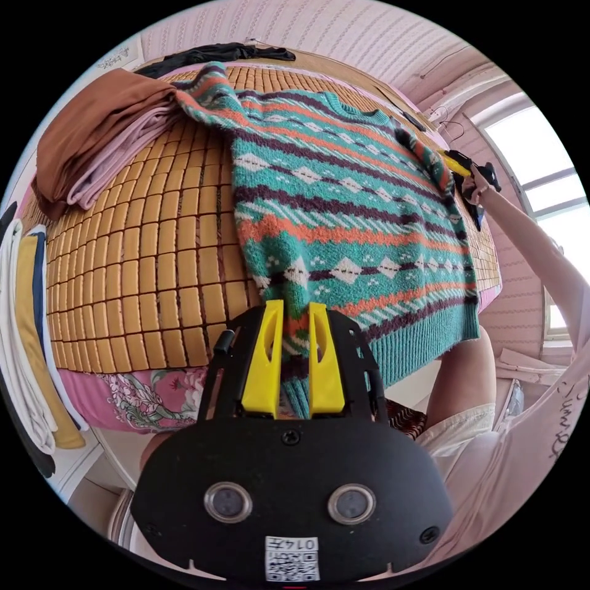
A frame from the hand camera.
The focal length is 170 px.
From where the picture was taken, the surface at x=362, y=189 is about 23.9 centimeters away.
From the viewpoint of this photo, the surface at x=202, y=197 is 18.3 centimeters away.
With the surface at x=340, y=295 set to zero depth, the surface at x=404, y=302 sits at 3.1 centimeters.
The estimated depth of the surface at x=383, y=283 from the camera is 22.8 centimeters.
The surface at x=223, y=252 appears at a camera distance of 18.6 centimeters.
The distance separating the surface at x=151, y=318 and the surface at x=340, y=295 is roughly 22.4 centimeters.
The distance of the surface at x=202, y=197 from the surface at x=223, y=252 is about 8.4 centimeters.
The camera's distance to the surface at x=151, y=318 comes out to 15.5 centimeters.
